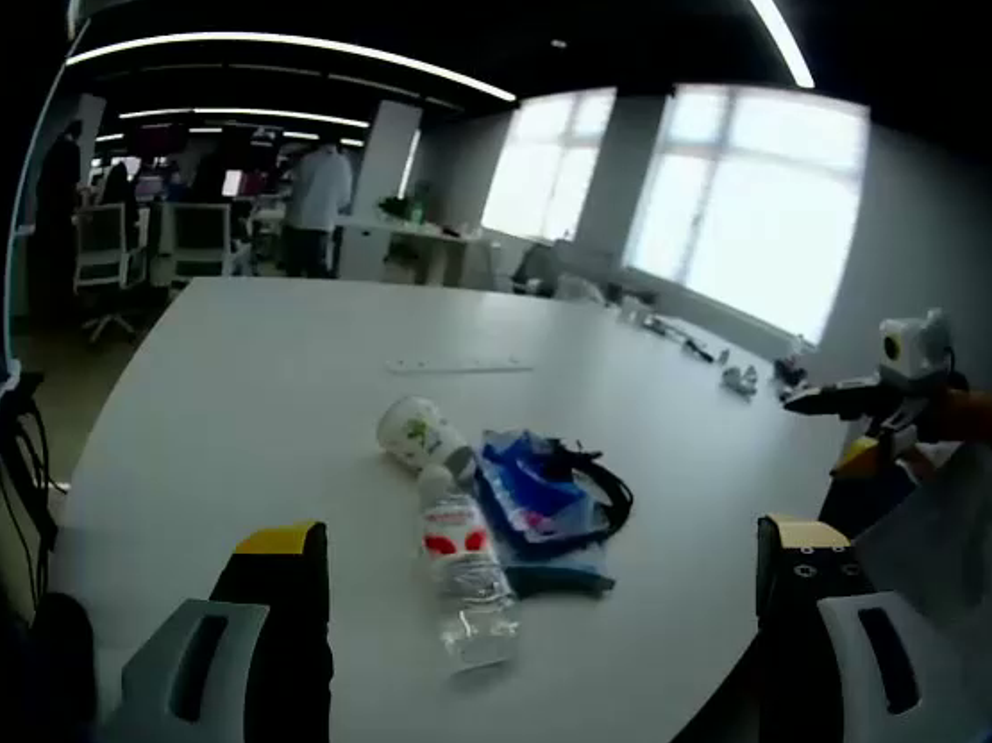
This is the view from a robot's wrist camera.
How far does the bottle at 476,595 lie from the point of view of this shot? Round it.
The bottle at 476,595 is at a depth of 21 cm.
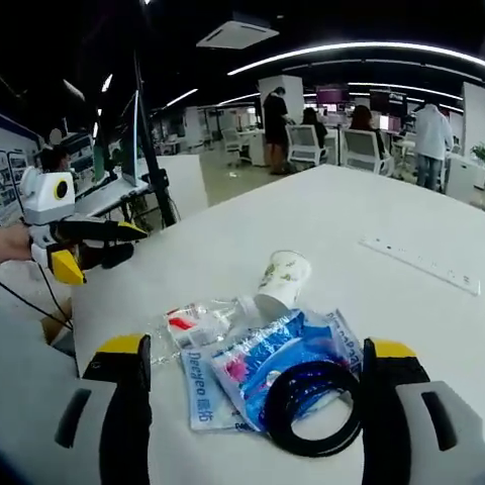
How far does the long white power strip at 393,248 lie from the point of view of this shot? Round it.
The long white power strip at 393,248 is at a depth of 38 cm.
